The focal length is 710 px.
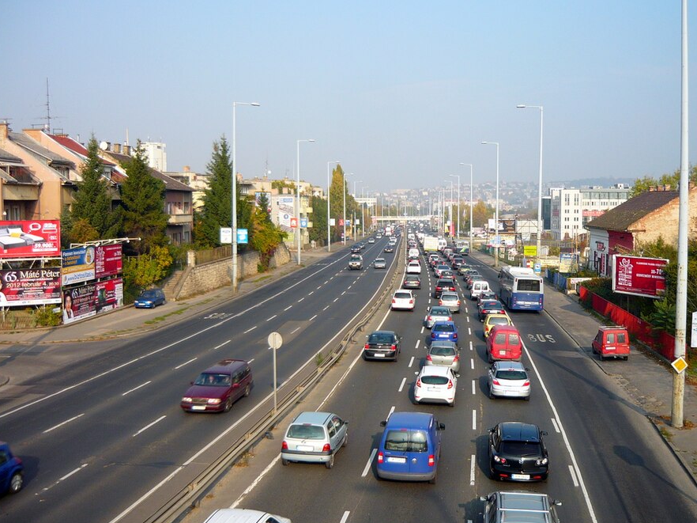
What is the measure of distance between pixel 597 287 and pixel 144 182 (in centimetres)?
3624

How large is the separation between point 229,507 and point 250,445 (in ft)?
13.2

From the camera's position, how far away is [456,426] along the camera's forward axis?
22.5 m

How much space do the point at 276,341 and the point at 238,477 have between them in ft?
20.3

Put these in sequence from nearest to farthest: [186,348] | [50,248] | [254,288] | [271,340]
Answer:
[271,340] < [186,348] < [50,248] < [254,288]

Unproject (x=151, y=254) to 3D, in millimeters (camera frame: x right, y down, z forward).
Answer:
(-15303, -552, 55390)

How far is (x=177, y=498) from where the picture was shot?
607 inches

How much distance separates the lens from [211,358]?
3298 cm

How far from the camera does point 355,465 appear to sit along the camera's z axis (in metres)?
18.8

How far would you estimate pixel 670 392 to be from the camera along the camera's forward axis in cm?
2748

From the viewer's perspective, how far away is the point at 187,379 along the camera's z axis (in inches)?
1132

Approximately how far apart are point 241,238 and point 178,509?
50.1 m

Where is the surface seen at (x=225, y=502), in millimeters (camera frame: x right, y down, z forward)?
(-2709, 5316, 15788)

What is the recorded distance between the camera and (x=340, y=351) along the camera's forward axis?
33.7m

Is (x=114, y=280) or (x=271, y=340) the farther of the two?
(x=114, y=280)

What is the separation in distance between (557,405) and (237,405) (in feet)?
37.1

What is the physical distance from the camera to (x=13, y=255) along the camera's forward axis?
41436mm

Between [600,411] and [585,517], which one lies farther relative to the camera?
[600,411]

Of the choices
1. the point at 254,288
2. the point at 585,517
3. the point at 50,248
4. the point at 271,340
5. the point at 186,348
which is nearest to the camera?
the point at 585,517

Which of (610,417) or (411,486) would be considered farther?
(610,417)

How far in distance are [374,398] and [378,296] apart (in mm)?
31676

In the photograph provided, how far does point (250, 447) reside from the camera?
19519mm

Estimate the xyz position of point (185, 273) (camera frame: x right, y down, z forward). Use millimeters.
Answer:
(-13188, 959, 57668)
